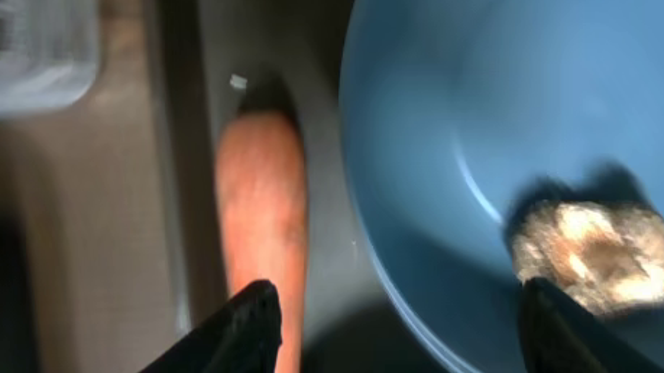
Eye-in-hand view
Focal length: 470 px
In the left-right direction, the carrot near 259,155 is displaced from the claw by 1.7 in left.
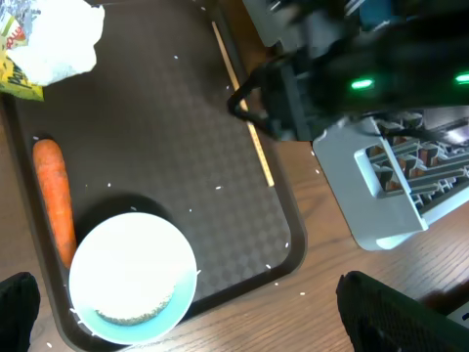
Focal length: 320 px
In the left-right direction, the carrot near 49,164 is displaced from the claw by 5.5 in left.
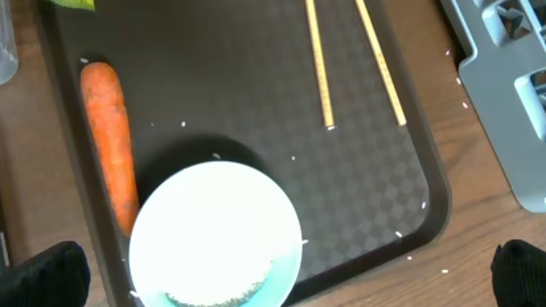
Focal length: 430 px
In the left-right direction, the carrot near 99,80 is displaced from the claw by 5.6 in left.
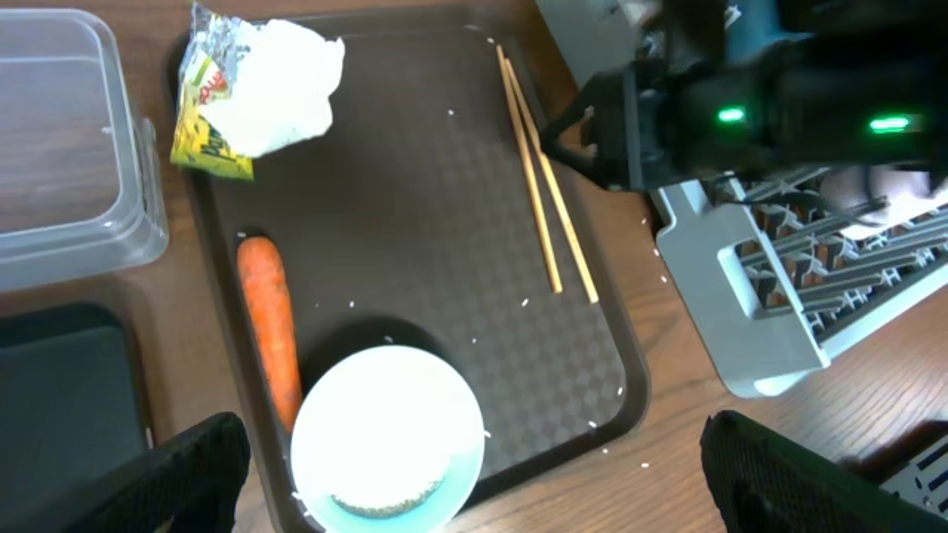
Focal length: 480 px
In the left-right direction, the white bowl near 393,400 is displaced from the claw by 2.3 in left.
